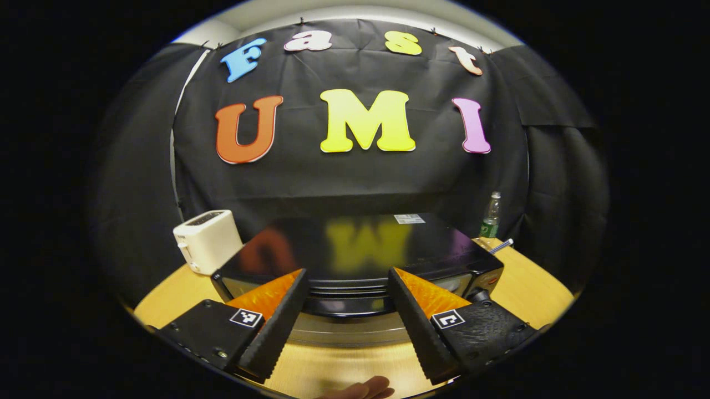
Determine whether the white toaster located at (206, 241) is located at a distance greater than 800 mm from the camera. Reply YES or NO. NO
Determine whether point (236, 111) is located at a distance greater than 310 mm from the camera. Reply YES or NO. YES
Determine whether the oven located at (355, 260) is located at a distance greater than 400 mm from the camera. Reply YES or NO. NO
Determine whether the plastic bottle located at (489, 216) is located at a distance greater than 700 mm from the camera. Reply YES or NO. NO
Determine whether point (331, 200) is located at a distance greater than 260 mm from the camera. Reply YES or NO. YES
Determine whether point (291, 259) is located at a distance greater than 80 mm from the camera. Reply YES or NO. YES
